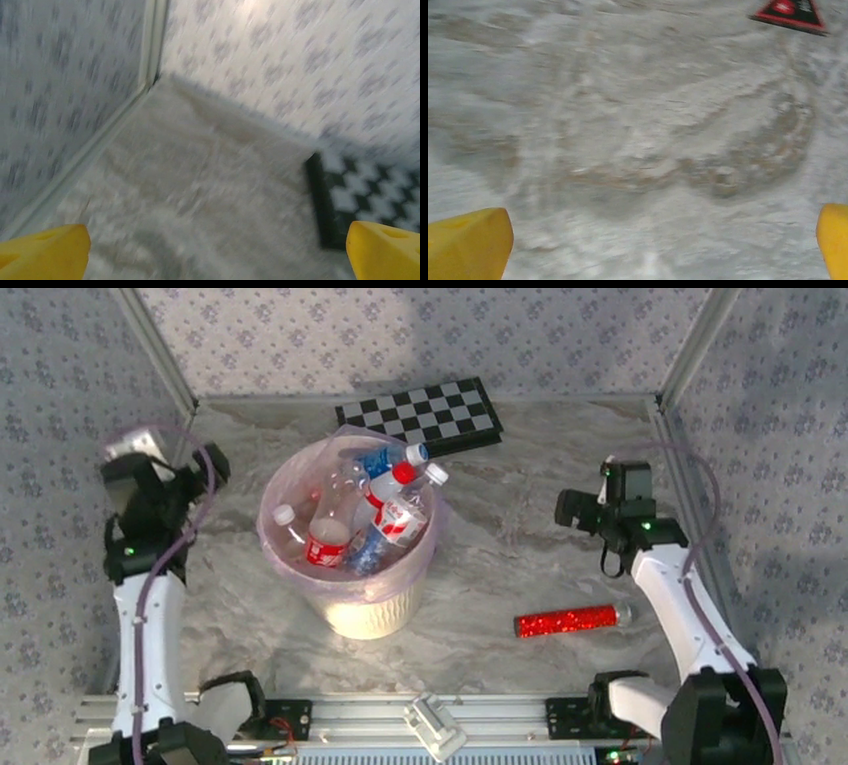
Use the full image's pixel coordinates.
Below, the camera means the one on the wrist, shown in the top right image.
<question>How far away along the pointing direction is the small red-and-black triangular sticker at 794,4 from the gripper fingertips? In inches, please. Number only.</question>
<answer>8.3</answer>
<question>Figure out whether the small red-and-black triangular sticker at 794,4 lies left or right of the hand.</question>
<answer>right</answer>
